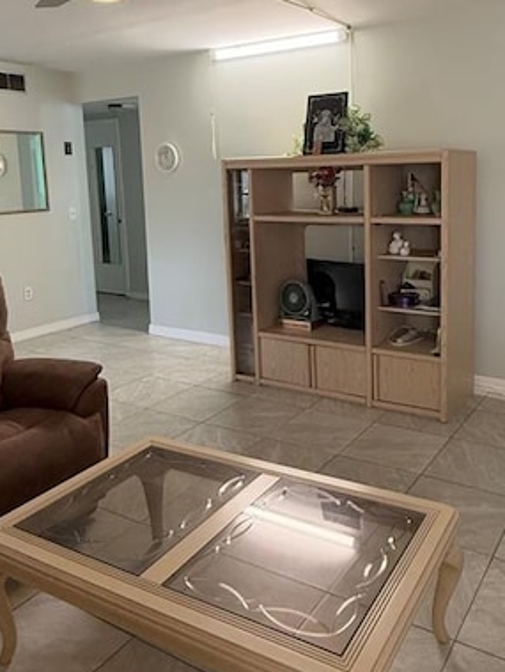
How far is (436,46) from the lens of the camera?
3.42m

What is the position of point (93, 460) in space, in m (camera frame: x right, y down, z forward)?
(-0.64, 0.49, 2.64)

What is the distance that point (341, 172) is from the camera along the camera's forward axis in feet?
12.7

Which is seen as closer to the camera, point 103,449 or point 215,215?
point 103,449

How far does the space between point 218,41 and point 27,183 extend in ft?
7.68

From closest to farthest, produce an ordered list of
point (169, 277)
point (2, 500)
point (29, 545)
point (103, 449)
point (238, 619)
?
point (238, 619)
point (29, 545)
point (2, 500)
point (103, 449)
point (169, 277)

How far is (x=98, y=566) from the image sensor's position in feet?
5.51

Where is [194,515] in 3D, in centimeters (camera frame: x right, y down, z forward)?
(-16, 53, 195)

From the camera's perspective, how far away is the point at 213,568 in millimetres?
1690

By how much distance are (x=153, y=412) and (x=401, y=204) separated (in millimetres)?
2004

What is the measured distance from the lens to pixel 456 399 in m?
3.53

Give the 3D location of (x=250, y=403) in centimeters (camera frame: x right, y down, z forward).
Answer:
(2, 40, 391)

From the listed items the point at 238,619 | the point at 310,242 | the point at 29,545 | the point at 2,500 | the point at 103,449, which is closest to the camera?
the point at 238,619

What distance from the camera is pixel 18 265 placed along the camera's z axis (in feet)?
18.2

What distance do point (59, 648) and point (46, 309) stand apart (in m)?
4.19

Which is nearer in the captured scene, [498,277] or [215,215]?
[498,277]

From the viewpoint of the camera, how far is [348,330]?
13.1 feet

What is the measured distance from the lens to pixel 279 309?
4186mm

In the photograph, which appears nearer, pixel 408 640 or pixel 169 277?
pixel 408 640

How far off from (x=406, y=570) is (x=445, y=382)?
1.96 metres

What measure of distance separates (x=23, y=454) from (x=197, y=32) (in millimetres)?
2957

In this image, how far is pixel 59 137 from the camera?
5.64 m

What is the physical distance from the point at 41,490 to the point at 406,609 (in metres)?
1.53
